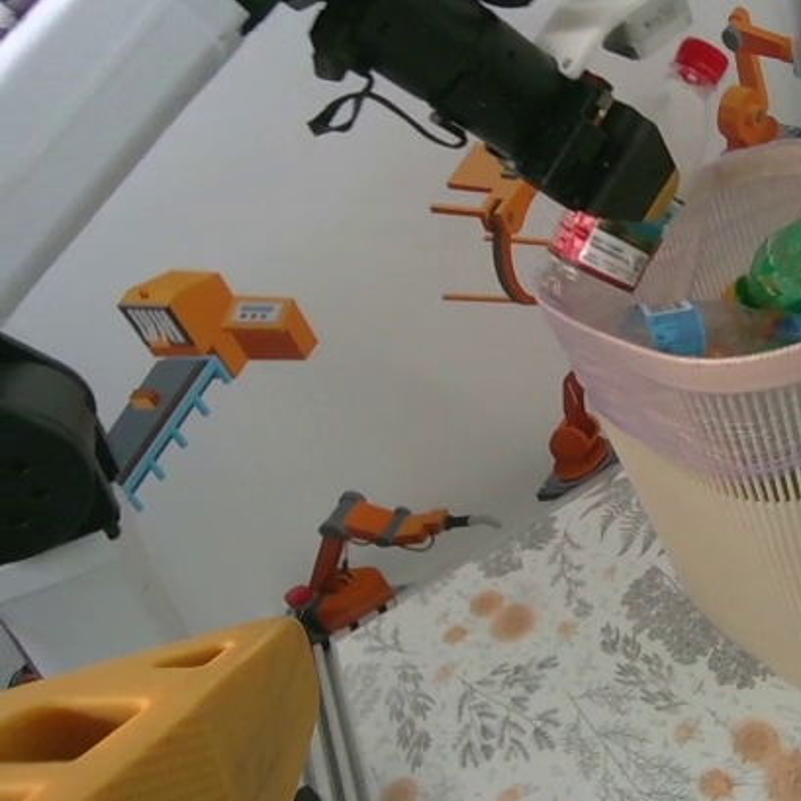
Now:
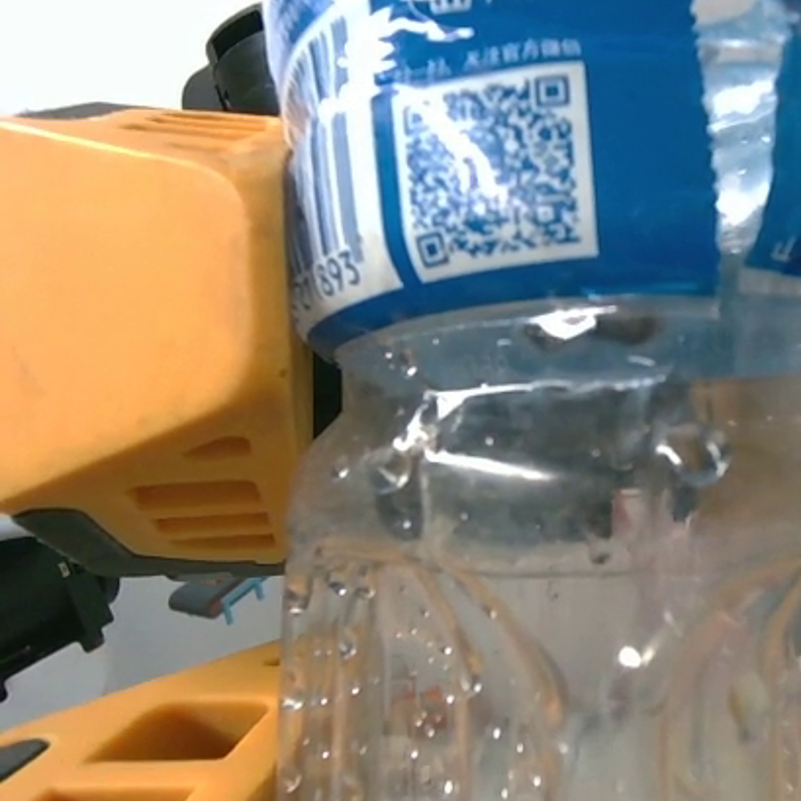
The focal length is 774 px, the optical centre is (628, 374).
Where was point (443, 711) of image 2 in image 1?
moved
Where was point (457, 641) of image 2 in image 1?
moved
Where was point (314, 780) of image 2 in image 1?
moved
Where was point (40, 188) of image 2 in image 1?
out of view
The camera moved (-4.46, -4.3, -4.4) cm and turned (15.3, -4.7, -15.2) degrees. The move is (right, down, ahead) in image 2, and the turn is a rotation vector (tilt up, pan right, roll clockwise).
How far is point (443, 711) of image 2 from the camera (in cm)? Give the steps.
Match in image 1: it moved, so can't triangulate
Depth by eye ≈ 5.8 cm
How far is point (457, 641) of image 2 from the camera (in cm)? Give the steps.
Match in image 1: it moved, so can't triangulate
Depth by eye ≈ 5.8 cm
